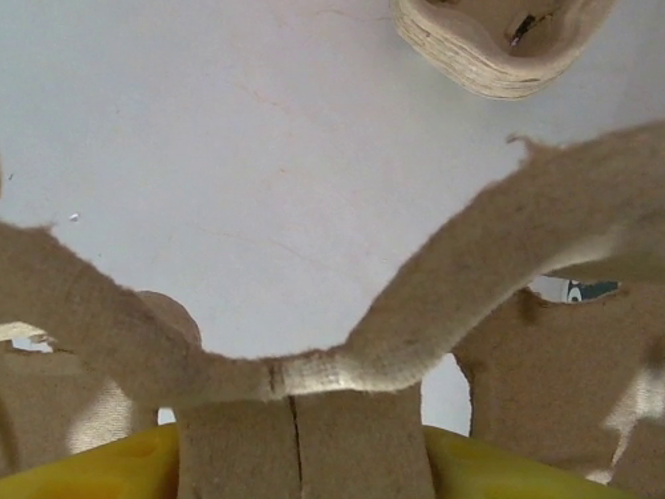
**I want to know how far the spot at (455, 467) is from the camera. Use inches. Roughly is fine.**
3 inches

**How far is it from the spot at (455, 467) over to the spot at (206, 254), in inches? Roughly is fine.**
10 inches

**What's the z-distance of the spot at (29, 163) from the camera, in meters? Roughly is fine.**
0.31 meters

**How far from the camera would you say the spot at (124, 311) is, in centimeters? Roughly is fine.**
6 centimeters

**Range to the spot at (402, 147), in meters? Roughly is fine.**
0.32 meters

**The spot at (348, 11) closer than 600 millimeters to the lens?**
Yes

